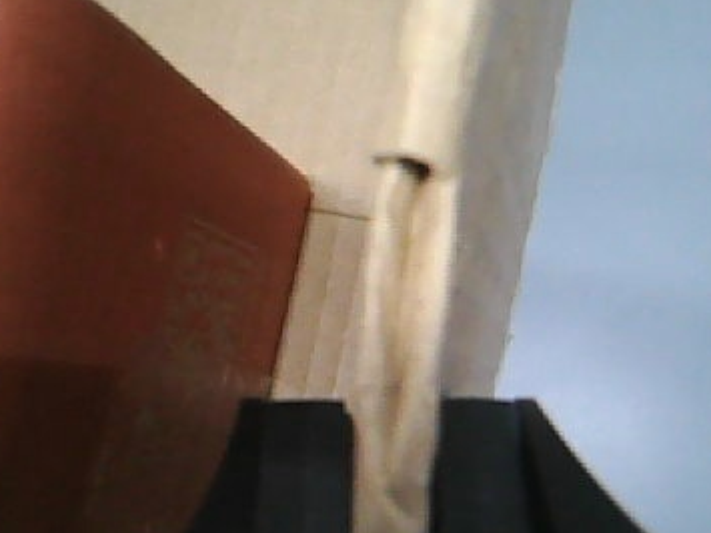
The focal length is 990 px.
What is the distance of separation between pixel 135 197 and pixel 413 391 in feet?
0.383

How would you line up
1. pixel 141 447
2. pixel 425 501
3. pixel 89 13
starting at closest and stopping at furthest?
1. pixel 425 501
2. pixel 89 13
3. pixel 141 447

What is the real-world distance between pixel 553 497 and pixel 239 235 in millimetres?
168

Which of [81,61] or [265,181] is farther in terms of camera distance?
[265,181]

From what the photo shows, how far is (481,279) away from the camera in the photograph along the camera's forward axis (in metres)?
0.141

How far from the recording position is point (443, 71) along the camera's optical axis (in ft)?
0.340

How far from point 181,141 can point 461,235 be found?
11.7cm

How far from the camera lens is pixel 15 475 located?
0.175 meters

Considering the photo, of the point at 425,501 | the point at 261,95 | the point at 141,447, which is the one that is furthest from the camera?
the point at 261,95

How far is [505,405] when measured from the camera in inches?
4.20

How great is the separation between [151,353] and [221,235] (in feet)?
0.116

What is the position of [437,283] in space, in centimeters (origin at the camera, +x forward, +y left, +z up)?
(10.3, -0.9, -0.2)

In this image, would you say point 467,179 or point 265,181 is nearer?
point 467,179

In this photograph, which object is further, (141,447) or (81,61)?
(141,447)

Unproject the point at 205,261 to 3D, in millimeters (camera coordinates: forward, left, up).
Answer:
(237, 36, 1)

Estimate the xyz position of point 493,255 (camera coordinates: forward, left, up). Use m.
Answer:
(0.159, -0.022, 0.002)

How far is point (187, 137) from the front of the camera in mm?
217

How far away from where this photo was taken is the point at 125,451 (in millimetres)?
222

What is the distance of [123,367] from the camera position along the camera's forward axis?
0.212 meters

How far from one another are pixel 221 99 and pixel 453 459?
20.0 cm

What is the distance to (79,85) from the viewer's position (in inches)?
7.01

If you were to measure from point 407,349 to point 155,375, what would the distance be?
0.136m

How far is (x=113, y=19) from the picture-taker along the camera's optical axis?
0.184m
